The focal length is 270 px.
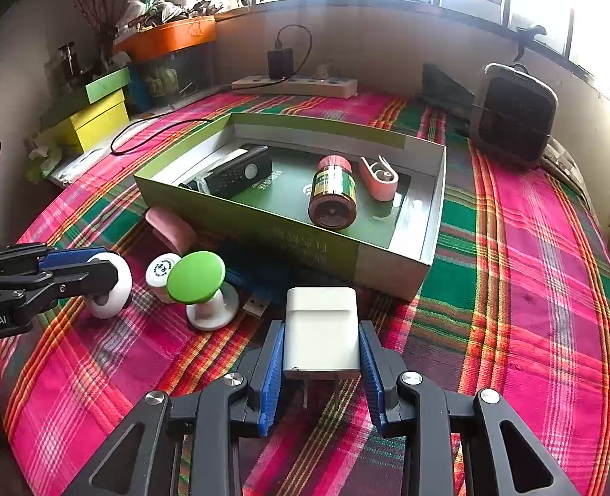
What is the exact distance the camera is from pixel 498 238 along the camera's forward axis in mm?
175

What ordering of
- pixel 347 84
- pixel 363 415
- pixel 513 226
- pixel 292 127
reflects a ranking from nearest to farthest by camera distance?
1. pixel 363 415
2. pixel 513 226
3. pixel 292 127
4. pixel 347 84

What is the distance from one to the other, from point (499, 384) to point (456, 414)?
0.079 m

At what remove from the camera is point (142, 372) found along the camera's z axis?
11.8cm

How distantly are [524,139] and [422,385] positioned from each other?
0.352 meters

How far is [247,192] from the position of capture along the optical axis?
21.8 centimetres

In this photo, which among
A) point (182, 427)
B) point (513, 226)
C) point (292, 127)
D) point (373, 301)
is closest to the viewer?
point (182, 427)

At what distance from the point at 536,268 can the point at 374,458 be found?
18.6cm

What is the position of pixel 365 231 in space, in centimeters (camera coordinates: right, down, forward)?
(4.2, -1.2, 18.1)

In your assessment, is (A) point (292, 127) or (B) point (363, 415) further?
(A) point (292, 127)

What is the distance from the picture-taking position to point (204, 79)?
57.0cm

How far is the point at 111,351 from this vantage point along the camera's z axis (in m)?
0.125

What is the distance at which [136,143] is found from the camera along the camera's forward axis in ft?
1.154

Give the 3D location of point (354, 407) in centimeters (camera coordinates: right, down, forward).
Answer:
(2.2, 7.4, 10.6)

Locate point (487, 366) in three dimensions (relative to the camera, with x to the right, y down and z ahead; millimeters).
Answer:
(100, 65, 110)

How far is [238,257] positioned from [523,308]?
197 millimetres

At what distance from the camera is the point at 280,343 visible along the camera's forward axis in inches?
3.97

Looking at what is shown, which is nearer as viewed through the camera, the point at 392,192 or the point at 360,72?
the point at 392,192

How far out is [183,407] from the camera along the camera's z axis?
0.066m

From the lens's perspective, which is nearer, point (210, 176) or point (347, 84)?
point (210, 176)

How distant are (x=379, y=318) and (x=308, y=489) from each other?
97 millimetres

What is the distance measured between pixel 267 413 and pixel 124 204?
260 millimetres

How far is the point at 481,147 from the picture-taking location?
0.289 metres
